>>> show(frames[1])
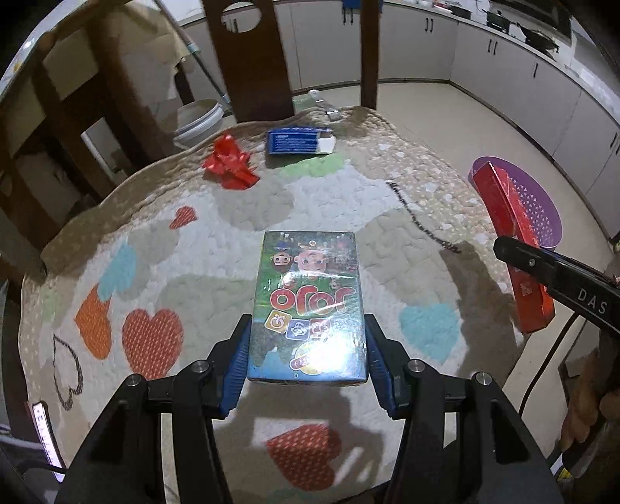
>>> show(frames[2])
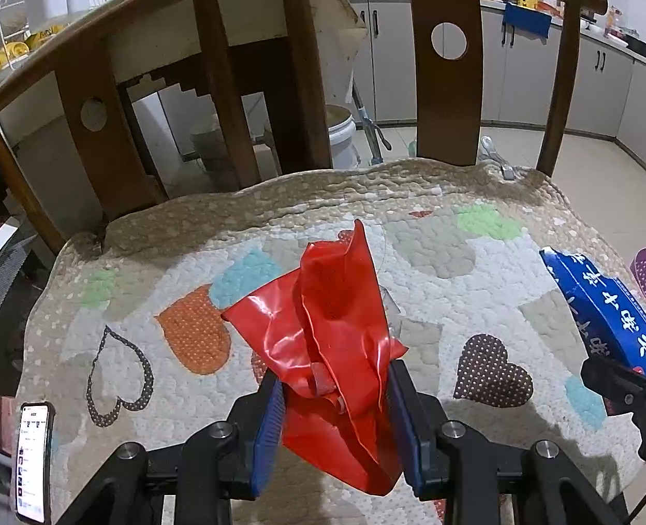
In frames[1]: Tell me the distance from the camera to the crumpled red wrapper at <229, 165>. 298 mm
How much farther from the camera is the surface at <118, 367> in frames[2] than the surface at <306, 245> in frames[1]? 157 mm
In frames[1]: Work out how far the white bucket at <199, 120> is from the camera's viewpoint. 653 mm
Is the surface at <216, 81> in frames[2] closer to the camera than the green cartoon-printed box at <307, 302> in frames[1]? nope
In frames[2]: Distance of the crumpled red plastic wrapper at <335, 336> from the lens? 112 mm
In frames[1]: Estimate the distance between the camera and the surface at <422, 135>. 1044 mm
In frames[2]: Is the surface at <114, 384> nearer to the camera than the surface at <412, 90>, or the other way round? the surface at <114, 384>
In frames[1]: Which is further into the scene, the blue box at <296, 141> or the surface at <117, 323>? the blue box at <296, 141>
